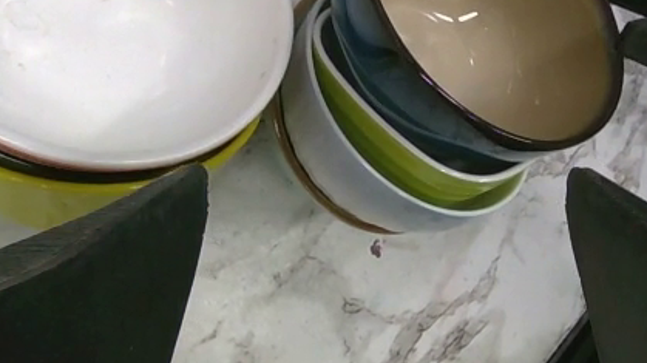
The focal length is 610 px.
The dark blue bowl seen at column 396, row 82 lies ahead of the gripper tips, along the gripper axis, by 1.9 inches.
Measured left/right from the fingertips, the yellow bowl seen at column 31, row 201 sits 4.2 inches left.
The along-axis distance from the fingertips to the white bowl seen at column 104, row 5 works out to 3.4 inches.
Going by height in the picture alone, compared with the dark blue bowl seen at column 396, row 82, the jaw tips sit lower.
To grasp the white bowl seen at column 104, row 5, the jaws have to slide left.
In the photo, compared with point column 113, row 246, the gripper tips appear higher.
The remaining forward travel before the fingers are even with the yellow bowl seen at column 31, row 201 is 0.4 inches.
